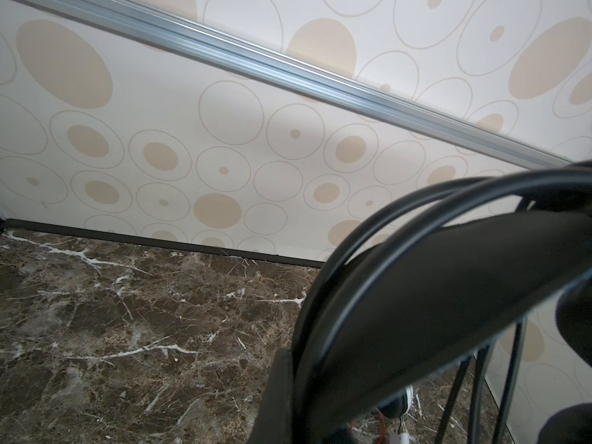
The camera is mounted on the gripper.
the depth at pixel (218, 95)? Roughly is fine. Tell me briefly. Somewhere near 39 cm.
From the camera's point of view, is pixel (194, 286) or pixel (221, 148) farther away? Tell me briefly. Pixel (194, 286), I'd say.
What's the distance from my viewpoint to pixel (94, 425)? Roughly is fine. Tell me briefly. It's roughly 37 cm from the lens.
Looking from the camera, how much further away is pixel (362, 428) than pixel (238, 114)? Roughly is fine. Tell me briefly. Pixel (362, 428) is farther by 7 cm.
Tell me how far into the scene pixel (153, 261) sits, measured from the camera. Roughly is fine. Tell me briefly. Maybe 54 cm.
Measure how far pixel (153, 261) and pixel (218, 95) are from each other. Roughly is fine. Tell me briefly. That's roughly 36 cm.
